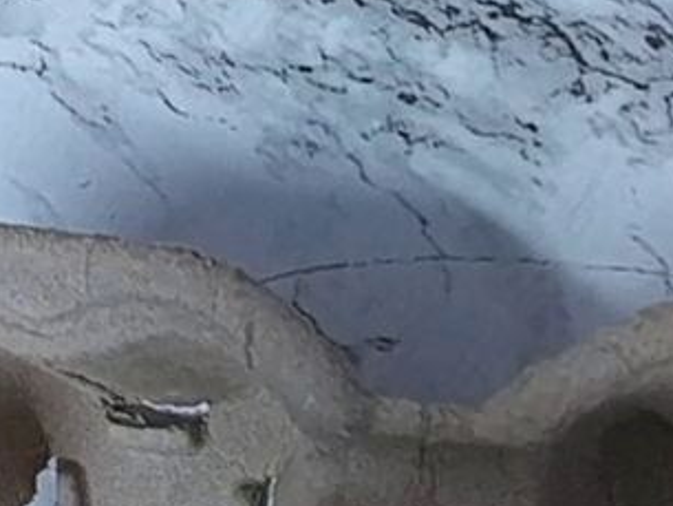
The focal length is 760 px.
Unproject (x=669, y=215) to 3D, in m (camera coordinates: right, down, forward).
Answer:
(0.057, -0.007, 0.121)

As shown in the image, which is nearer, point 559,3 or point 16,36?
point 559,3

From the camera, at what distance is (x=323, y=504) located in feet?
0.294

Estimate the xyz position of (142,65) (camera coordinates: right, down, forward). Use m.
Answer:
(-0.038, -0.036, 0.141)

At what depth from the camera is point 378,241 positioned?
13.2cm

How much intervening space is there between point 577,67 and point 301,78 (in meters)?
0.049

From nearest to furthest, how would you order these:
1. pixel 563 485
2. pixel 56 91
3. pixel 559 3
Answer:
pixel 563 485
pixel 559 3
pixel 56 91

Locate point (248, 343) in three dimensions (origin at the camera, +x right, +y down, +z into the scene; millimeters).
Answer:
(-11, 11, 92)

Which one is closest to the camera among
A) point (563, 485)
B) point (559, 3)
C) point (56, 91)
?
point (563, 485)

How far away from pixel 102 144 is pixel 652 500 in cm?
12.0

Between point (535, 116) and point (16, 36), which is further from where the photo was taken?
point (16, 36)

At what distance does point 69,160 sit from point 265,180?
42 mm

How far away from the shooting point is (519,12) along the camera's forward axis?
126 mm

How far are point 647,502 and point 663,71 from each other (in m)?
0.075

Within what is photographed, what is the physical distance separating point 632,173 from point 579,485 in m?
0.054

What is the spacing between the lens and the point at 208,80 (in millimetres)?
138

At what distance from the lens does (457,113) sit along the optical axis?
0.422ft

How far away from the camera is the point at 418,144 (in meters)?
0.130

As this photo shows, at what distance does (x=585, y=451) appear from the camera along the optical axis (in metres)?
0.101

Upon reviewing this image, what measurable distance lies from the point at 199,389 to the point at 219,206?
3.3 centimetres

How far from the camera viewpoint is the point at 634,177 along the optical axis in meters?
0.122

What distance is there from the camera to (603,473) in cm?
11.7
